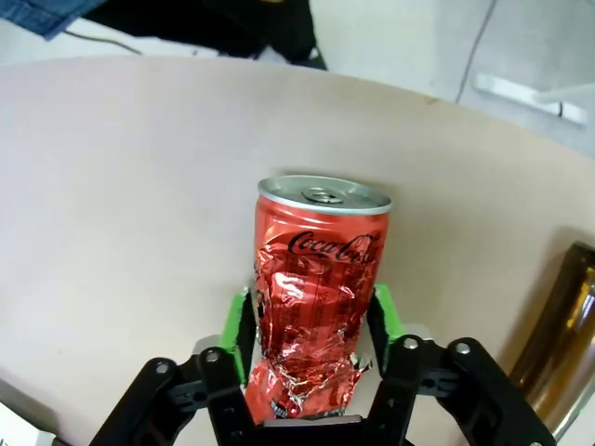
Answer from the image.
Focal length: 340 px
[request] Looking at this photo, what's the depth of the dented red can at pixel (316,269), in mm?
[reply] ~112 millimetres
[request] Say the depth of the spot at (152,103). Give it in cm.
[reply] ~15 centimetres
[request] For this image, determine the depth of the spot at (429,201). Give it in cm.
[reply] ~15 centimetres
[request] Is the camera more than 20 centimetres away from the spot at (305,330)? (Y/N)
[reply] N
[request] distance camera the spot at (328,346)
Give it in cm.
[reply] ~12 centimetres
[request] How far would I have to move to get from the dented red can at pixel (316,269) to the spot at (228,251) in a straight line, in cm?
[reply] ~6 centimetres
